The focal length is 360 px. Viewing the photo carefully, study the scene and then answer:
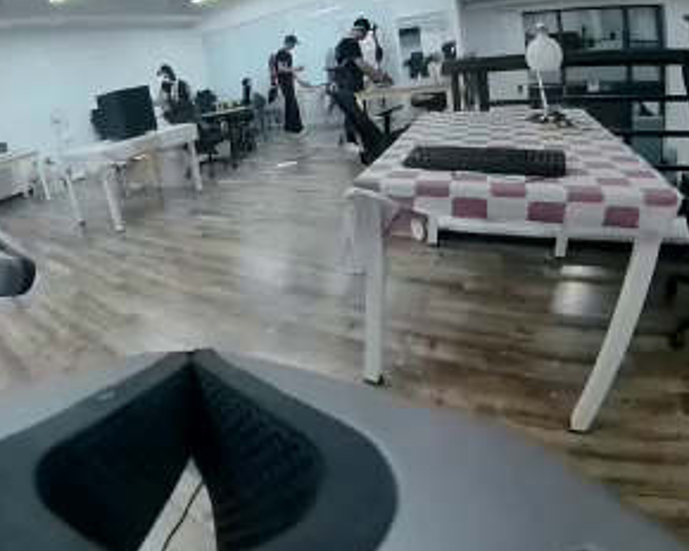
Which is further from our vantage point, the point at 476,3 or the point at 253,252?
the point at 476,3

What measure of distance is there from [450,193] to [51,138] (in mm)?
6133

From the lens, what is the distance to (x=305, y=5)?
5387 mm

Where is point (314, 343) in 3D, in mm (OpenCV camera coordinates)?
(-125, 306, 1700)

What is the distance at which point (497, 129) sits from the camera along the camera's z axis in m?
1.376

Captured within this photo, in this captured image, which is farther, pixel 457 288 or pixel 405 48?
pixel 405 48

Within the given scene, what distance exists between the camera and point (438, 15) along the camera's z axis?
5447 millimetres

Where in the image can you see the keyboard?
(483, 162)

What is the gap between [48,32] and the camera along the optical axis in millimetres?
3541

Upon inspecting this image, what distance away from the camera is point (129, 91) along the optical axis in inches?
107.13

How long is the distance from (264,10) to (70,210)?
16.807ft

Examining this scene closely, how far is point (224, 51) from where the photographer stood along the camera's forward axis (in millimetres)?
5737

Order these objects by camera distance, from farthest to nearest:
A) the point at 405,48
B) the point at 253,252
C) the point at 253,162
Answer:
the point at 405,48, the point at 253,162, the point at 253,252

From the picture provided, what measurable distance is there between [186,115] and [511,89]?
649.4 cm

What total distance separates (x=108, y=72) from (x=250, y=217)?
4791mm

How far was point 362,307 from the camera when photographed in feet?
6.309

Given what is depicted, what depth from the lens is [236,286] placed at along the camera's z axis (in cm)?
211.3

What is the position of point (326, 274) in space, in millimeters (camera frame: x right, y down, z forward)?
(-101, -5, 2201)
